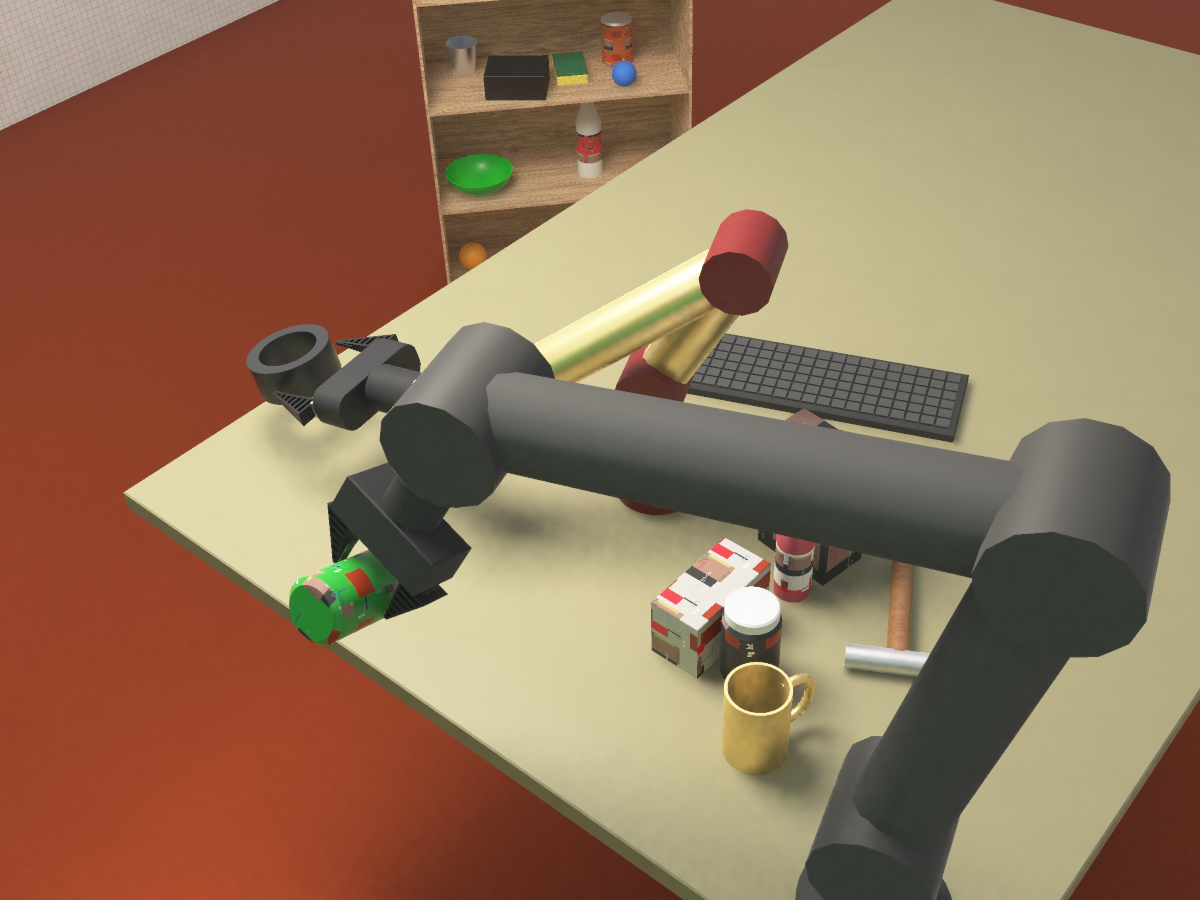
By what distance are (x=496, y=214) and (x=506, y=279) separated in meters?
1.607

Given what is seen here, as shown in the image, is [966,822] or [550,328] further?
[550,328]

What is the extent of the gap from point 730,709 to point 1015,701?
16.74 inches

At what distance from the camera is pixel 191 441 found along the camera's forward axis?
3145 mm

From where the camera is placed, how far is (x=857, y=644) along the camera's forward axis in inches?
59.23

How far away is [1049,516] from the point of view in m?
0.862

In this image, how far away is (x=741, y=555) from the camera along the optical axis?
153.6cm

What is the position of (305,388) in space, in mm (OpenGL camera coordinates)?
(-364, 76, -1754)

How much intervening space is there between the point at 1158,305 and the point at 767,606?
2.946 ft

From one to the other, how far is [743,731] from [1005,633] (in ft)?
1.629

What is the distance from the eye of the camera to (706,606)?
1.481 meters

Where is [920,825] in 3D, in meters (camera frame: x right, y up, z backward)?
(0.250, -0.293, -1.106)

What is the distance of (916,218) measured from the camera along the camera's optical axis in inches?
85.92

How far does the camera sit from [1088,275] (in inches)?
80.72

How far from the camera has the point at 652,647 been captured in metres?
1.534

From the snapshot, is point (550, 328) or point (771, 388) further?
point (550, 328)

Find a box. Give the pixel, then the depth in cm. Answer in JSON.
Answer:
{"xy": [702, 605], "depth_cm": 148.2}

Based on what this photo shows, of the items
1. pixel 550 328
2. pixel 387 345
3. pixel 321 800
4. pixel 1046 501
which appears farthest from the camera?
pixel 321 800
